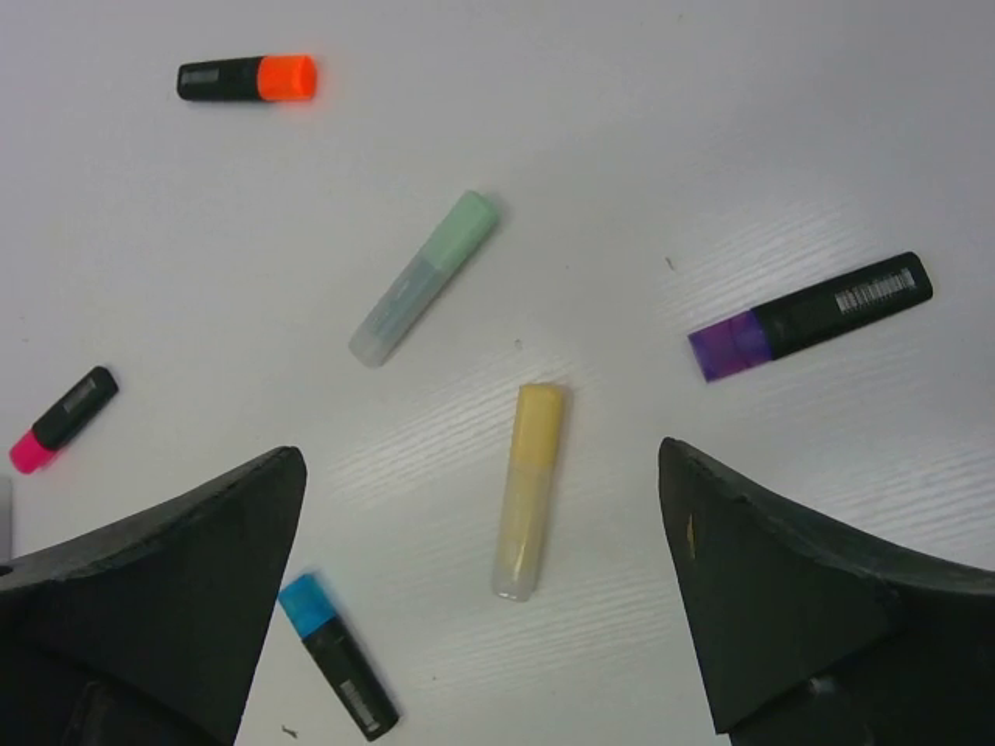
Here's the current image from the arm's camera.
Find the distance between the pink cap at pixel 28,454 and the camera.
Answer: 443 mm.
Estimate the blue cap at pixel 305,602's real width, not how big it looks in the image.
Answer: 25 mm.
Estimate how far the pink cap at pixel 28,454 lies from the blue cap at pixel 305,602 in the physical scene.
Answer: 249 mm.
